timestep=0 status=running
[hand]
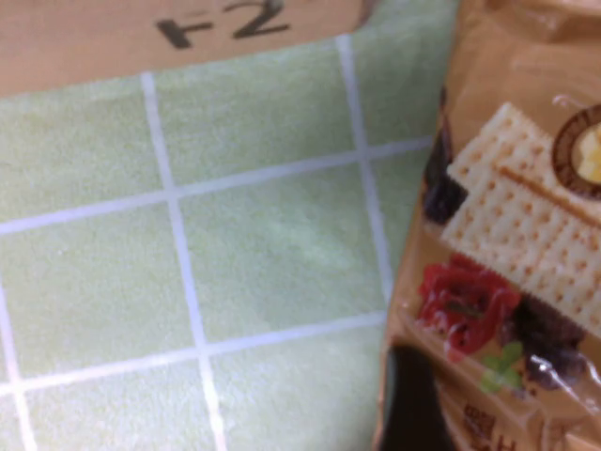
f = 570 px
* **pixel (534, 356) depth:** 11.3 cm
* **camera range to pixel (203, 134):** 14.7 cm
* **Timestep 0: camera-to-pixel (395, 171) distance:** 14.1 cm
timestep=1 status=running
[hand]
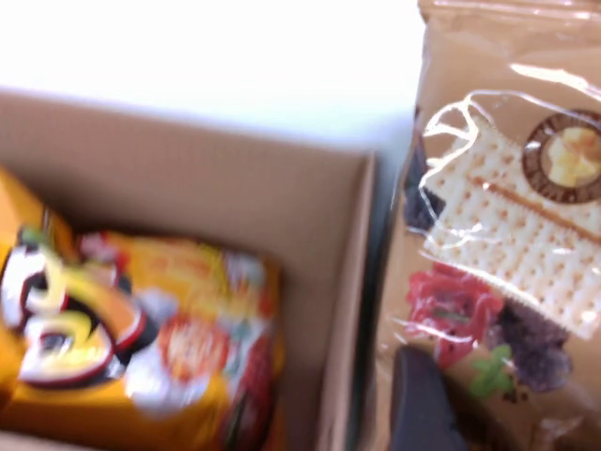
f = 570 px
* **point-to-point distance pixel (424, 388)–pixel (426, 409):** 0.6 cm
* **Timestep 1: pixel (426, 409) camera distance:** 9.1 cm
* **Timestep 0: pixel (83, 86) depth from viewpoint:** 14.3 cm
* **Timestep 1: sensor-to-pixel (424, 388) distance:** 9.7 cm
